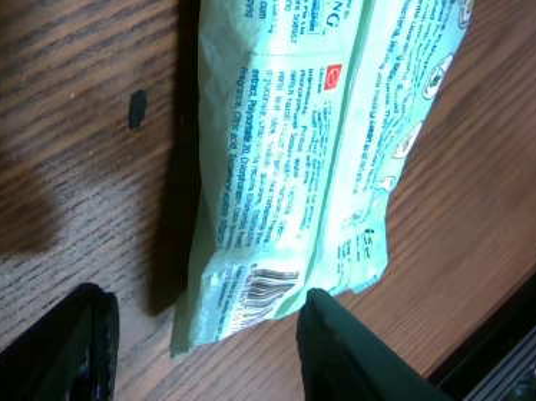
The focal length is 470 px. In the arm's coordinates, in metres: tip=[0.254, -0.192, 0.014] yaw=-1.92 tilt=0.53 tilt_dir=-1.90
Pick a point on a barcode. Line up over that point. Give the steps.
Barcode: pixel (270, 284)
Spot straight below the gripper: (143, 236)
Error right in the image ≈ 0.022 m
Error up in the image ≈ -0.008 m
Image right, in the arm's axes = (cos(yaw), sin(yaw)) = (cos(-1.92), sin(-1.92)) = (-0.342, -0.940)
Image up, in the arm's axes = (-sin(yaw), cos(yaw)) = (0.940, -0.342)
Move = error right × image right + error up × image up = 0.022 × (-0.342, -0.940) + (-0.008) × (0.940, -0.342) = (-0.015, -0.018) m
New position = tip + move = (0.254, -0.192) + (-0.015, -0.018) = (0.239, -0.210) m
Distance to move = √((-0.015)² + (-0.018)²) = 0.023 m
Lined up before moving (within 0.02 m)? 0.023 ≥ 0.02, so no
